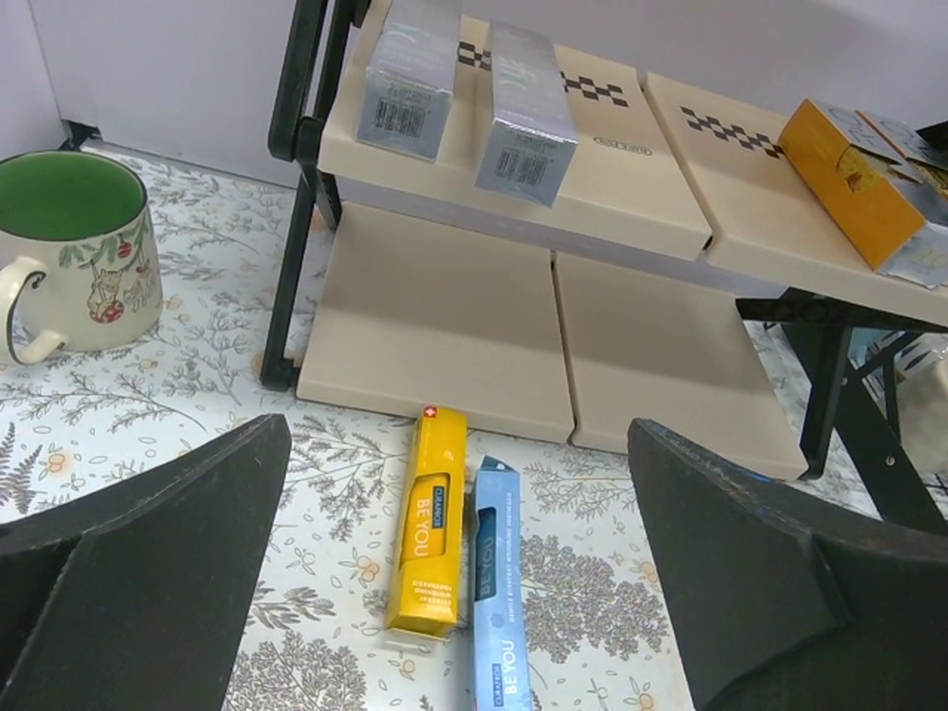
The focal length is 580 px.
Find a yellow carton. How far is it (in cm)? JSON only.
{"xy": [425, 571], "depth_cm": 36.8}
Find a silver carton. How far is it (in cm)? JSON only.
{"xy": [409, 73], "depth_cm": 27.7}
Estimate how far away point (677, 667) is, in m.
0.406
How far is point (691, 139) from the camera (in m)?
0.433
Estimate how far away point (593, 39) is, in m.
0.546
